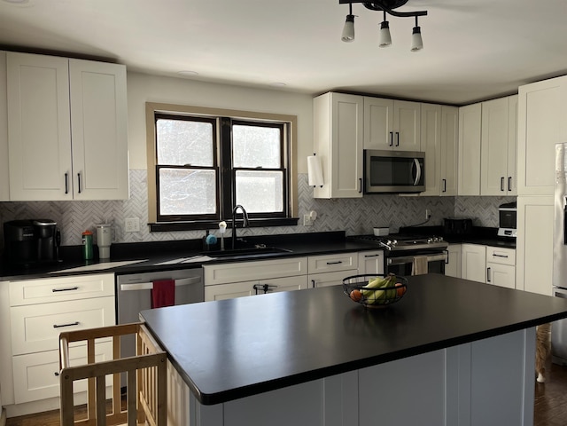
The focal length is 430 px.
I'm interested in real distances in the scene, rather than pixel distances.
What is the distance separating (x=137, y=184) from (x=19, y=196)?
0.89m

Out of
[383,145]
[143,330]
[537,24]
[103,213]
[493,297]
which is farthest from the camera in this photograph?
[383,145]

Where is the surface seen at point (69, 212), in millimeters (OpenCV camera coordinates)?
(-1642, -3, 3309)

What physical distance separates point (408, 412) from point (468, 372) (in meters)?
0.34

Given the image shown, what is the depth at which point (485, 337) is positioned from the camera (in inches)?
61.0

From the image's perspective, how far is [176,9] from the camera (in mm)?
2320

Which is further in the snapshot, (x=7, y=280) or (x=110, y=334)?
(x=7, y=280)

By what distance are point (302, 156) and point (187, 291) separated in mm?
1841

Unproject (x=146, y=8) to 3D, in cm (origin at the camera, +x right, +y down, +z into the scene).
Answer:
(-73, -109, 230)

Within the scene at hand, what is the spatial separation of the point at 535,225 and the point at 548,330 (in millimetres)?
922

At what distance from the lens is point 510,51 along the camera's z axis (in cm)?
306

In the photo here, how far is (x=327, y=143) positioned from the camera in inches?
160

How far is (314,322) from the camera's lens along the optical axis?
66.4 inches

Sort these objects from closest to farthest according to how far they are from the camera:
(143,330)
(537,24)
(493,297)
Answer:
(143,330) < (493,297) < (537,24)

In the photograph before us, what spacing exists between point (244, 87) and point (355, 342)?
9.90ft

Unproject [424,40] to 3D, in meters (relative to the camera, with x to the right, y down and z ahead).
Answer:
(0.93, -1.13, 2.83)

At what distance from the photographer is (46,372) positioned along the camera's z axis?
9.02ft

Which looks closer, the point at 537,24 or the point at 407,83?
the point at 537,24

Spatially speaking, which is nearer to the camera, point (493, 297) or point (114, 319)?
point (493, 297)

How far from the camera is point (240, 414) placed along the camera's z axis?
1.30 metres

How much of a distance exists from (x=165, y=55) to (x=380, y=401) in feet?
8.65

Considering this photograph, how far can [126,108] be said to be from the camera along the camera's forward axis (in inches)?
125

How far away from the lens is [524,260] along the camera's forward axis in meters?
3.82
